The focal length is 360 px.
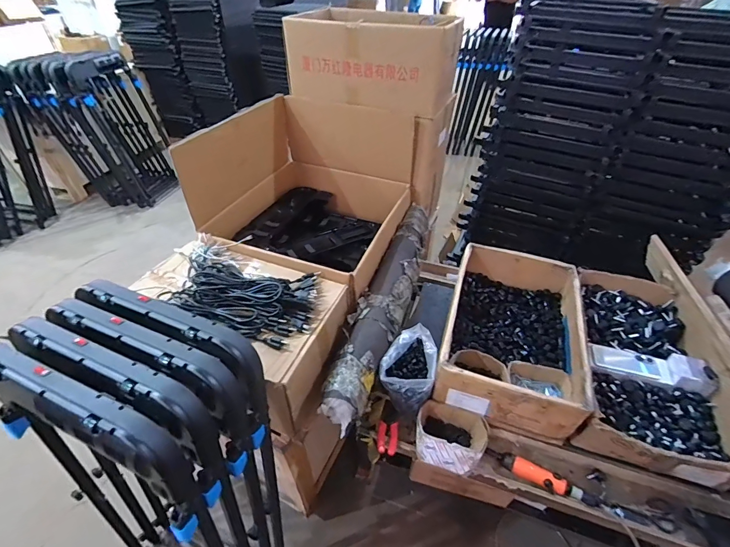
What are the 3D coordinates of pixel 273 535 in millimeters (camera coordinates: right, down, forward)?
(-271, 781, 1077)

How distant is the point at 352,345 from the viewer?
900mm

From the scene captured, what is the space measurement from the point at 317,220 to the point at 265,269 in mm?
506

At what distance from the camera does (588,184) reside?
1.644 m

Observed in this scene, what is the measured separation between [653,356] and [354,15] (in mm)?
1575

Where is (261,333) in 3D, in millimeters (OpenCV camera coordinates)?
(-247, 145, 867)

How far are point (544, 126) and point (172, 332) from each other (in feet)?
5.547

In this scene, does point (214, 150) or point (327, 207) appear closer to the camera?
point (214, 150)

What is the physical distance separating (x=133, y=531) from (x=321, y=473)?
2.118 ft

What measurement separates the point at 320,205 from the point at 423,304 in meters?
0.581

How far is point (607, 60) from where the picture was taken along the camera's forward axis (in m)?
1.451

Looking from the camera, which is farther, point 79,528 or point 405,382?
point 79,528

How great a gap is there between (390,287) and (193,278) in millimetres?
525

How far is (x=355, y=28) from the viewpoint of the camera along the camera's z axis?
1112 mm

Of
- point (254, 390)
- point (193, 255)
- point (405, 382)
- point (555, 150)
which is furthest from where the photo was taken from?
point (555, 150)

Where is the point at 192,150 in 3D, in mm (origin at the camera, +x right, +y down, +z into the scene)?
(-479, -343, 1007)

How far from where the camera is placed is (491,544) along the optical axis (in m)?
1.287

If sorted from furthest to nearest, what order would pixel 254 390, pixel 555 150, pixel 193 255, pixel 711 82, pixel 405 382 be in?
pixel 555 150 > pixel 711 82 > pixel 193 255 > pixel 405 382 > pixel 254 390

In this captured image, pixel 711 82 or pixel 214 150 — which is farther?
pixel 711 82

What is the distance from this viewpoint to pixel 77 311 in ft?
2.394

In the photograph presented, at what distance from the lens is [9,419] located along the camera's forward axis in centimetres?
75.6

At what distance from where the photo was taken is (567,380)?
931mm

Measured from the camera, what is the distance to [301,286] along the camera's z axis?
95.6 cm
